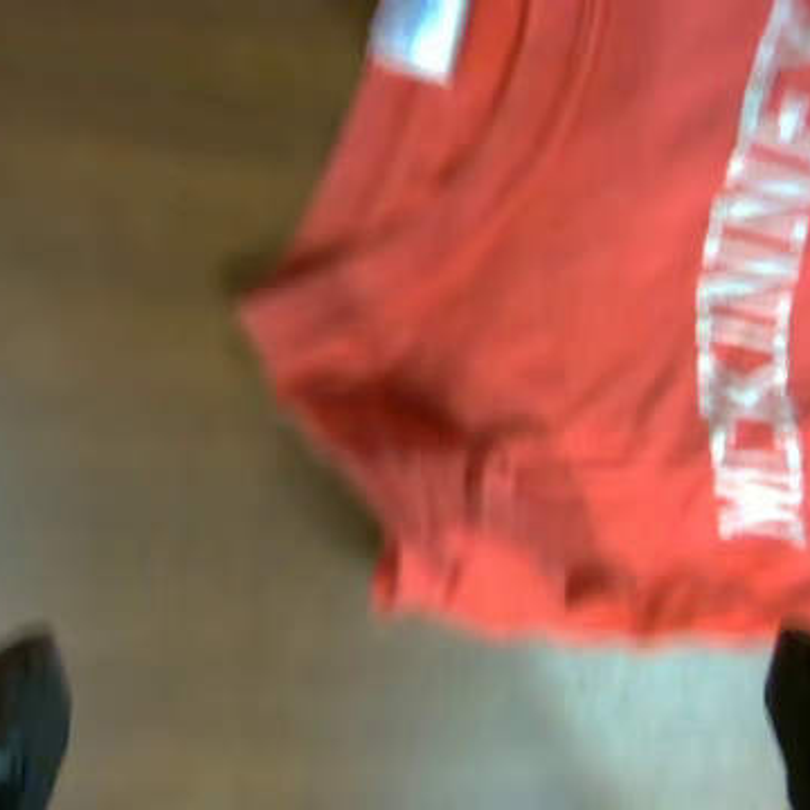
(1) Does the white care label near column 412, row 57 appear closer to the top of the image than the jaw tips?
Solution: Yes.
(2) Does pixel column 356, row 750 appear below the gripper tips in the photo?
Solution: Yes.
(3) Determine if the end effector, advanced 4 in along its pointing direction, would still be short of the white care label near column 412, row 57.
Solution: Yes.
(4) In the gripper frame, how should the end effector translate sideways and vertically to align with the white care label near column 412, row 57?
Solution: 0.1 in left, then 2.8 in up.
